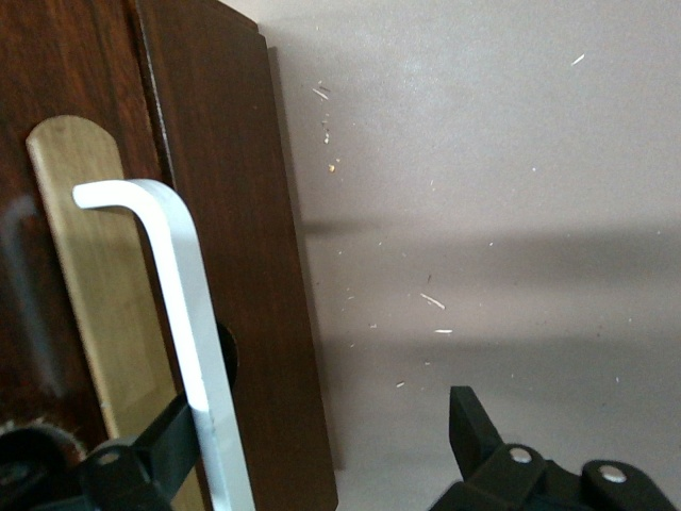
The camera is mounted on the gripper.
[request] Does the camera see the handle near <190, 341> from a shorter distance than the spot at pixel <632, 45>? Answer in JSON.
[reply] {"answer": true}
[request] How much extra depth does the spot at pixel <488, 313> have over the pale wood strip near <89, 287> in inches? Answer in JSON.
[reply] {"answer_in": 4.7}
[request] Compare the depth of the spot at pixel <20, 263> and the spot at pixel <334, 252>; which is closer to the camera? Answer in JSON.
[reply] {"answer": "spot at pixel <20, 263>"}
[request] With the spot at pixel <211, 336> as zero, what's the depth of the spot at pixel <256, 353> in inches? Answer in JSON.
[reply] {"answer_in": 3.2}
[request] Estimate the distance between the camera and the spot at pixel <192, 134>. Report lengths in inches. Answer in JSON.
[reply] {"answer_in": 7.0}
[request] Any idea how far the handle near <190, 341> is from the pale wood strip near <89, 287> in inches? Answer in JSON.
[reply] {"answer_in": 1.5}
